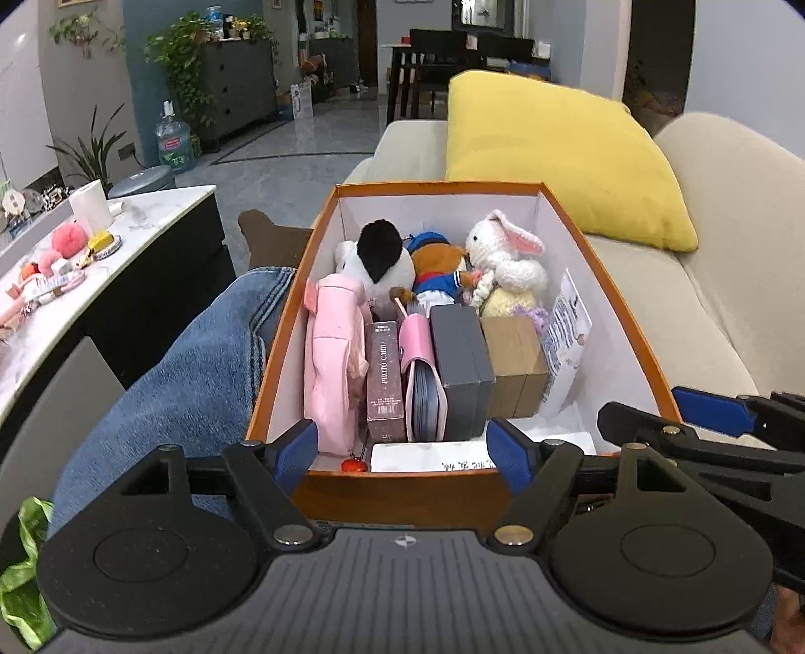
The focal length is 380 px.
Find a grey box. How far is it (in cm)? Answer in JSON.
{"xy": [461, 372], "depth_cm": 22.7}
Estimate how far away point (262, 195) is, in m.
1.709
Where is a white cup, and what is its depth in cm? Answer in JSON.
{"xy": [90, 206], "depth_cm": 55.9}
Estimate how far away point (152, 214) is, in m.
0.670
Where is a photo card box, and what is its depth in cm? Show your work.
Location: (384, 378)
Edges: (366, 384), (401, 382)
Apparent size = sqrt((401 - 366)^2 + (384 - 382)^2) = 35 px
Physical size ≈ 2.3 cm
Distance = focal length * physical size / apparent size = 380 * 2.3 / 35 = 25.0 cm
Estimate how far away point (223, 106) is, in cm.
255.0
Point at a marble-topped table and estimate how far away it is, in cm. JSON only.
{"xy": [94, 289], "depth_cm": 47.3}
